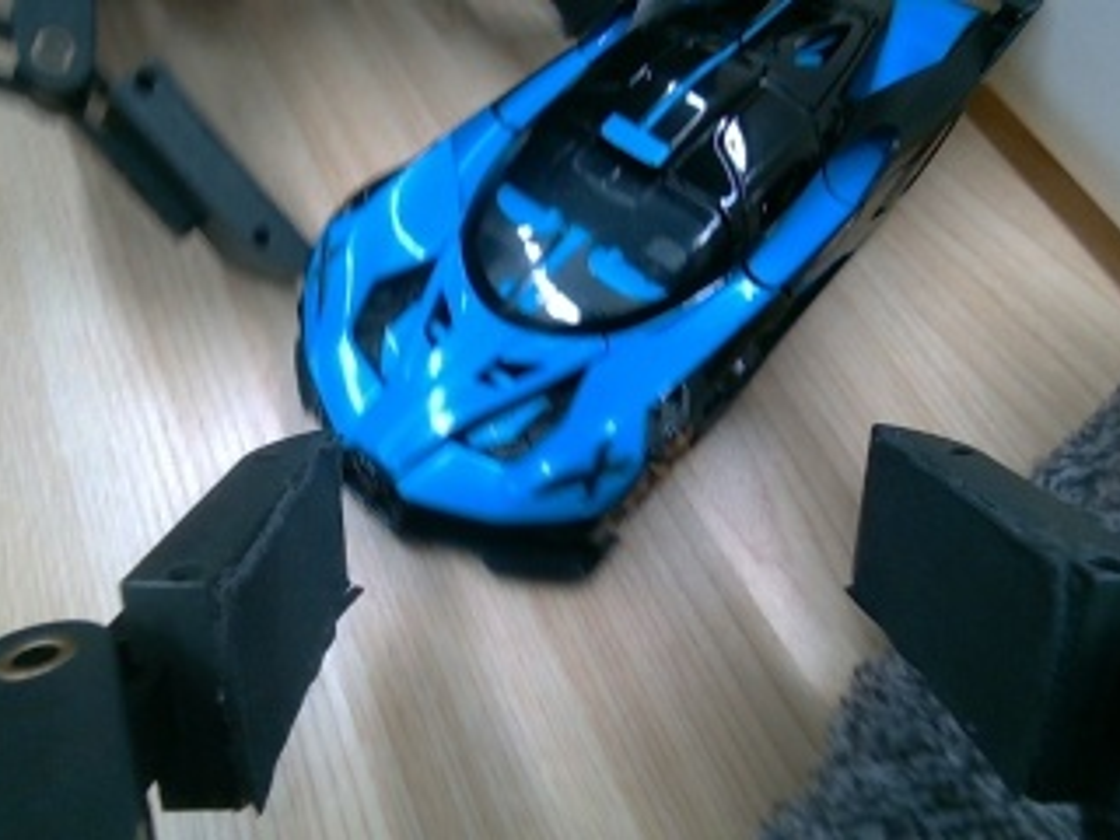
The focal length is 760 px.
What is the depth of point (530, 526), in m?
0.112
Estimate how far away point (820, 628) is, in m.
0.119
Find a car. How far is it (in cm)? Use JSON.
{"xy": [565, 281], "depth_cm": 11.8}
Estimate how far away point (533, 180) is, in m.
0.124
